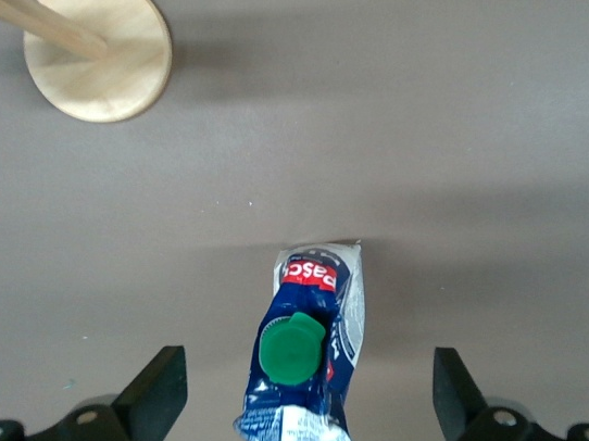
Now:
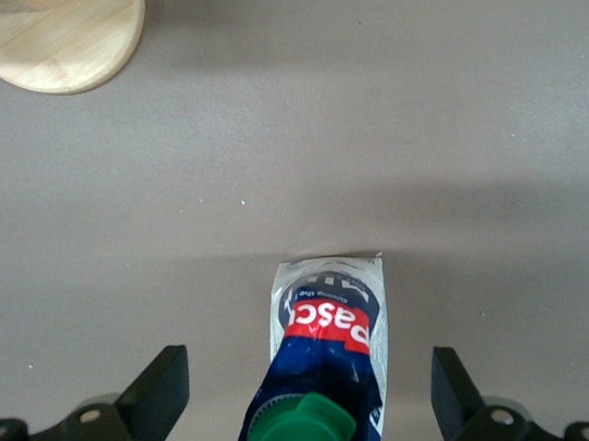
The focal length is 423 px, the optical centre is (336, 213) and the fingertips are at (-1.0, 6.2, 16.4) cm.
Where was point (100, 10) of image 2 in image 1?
[138, 58]
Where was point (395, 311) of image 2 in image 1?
[372, 287]
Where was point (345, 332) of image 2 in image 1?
[319, 282]
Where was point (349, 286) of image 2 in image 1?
[325, 255]
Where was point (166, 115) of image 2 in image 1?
[189, 137]
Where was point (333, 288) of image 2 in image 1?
[313, 256]
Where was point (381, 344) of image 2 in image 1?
[358, 308]
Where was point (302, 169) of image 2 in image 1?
[296, 176]
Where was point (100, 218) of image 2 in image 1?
[138, 219]
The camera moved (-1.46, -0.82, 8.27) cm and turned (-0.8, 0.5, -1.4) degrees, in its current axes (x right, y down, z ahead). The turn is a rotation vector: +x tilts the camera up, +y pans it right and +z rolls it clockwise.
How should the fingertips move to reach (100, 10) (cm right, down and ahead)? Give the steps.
Same point in image 1: (138, 58)
Lens distortion: small
Corrected for the turn = (138, 58) rotated by (0.8, -0.5, 1.4) degrees = (136, 46)
Disparity in x = 136 − 100 = 36 px
Pixels from centre = 136 − 336 = -200 px
Depth = (focal length × move right − pixels from centre × move ahead) ÷ disparity = (423 × (-1.46) − (-200) × 8.27) ÷ 36 = (-617.58 − (-1654)) ÷ 36 = 1036.42 ÷ 36 = 28.8 cm
Right of the camera ≈ -16.2 cm
Down from the camera ≈ -14.0 cm
From the fingertips = (right, down, depth) − fingertips = (-16.2, -14.0, 28.8) − (-1.0, 6.2, 16.4) = (-15.2, -20.2, 12.4) cm
Is that point where the fingertips would close? no
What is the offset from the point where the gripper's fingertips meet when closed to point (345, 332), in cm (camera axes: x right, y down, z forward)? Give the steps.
Same point in image 1: (319, 282)
Lens distortion: small
Corrected for the turn = (319, 282) rotated by (0.8, -0.5, 1.4) degrees = (314, 275)
Disparity in y = 275 − 332 = -57 px
Pixels from centre = 275 − 213 = 62 px
Depth = (focal length × move down − pixels from centre × move ahead) ÷ disparity = (423 × (-0.82) − 62 × 8.27) ÷ (-57) = (-346.86 − 512.74) ÷ (-57) = -859.6 ÷ (-57) = 15.1 cm
Right of the camera = (x − centre x) × depth ÷ focal length = (345 − 336) × 15.1 ÷ 423 = 0.3 cm
Down from the camera = (y − centre y) × depth ÷ focal length = (332 − 213) × 15.1 ÷ 423 = 4.2 cm
From the fingertips = (right, down, depth) − fingertips = (0.3, 4.2, 15.1) − (-1.0, 6.2, 16.4) = (1.3, -2.0, -1.3) cm
Is that point where the fingertips would close? no
